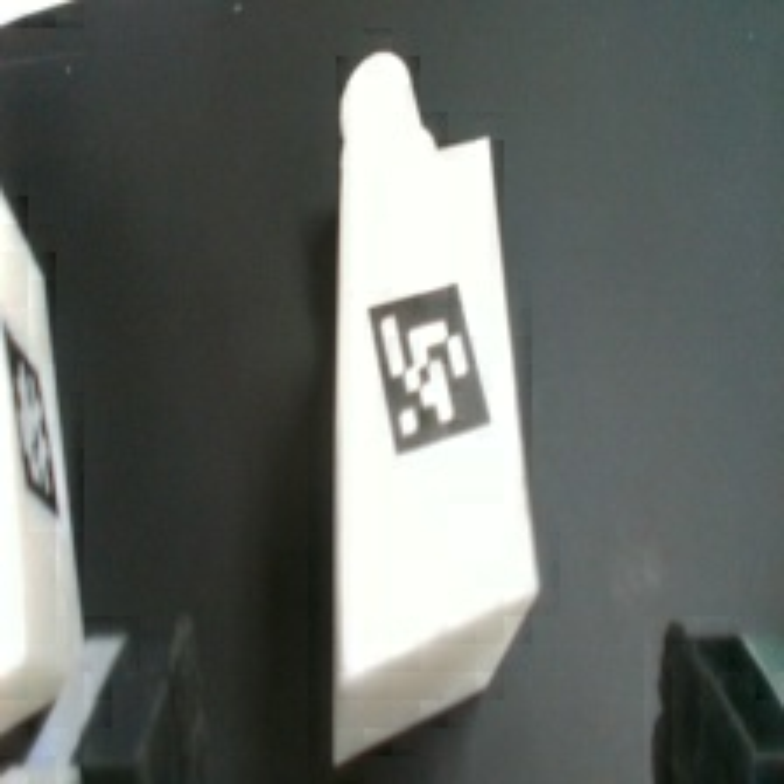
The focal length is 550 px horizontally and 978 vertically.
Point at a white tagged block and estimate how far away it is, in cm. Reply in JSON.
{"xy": [435, 579], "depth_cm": 9.3}
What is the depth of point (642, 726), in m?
0.126
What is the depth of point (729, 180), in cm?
18.6
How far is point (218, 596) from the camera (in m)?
0.123
